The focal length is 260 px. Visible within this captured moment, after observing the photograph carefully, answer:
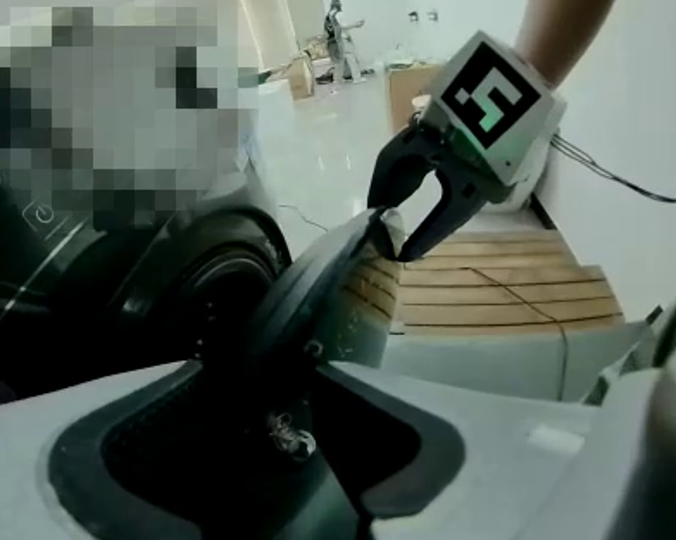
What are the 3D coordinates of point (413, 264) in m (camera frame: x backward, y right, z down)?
(-1.225, 0.343, -0.020)

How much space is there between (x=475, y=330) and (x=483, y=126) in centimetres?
94.0

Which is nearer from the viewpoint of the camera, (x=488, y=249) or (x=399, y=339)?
(x=399, y=339)

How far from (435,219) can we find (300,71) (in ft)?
15.104

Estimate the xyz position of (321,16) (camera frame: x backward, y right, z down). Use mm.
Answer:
(-3522, 19, -4557)

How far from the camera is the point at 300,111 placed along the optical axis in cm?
334.1

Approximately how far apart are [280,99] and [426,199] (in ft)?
6.659

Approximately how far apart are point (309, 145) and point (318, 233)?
138.5cm

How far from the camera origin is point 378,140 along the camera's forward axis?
95.07 inches

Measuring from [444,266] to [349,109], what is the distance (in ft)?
9.292

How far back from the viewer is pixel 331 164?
7.231ft

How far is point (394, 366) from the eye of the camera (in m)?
0.814

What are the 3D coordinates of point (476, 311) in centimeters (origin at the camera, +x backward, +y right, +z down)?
(-101.2, 53.7, 16.3)

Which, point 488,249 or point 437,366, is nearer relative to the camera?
point 437,366

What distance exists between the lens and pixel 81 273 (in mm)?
90

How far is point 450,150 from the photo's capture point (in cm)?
20.7

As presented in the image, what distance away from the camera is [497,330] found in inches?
37.16

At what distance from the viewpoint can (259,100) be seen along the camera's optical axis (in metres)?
2.417

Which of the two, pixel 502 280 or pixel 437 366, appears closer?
pixel 437 366

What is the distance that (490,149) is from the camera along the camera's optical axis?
16.8 cm

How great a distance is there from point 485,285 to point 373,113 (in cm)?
265.6
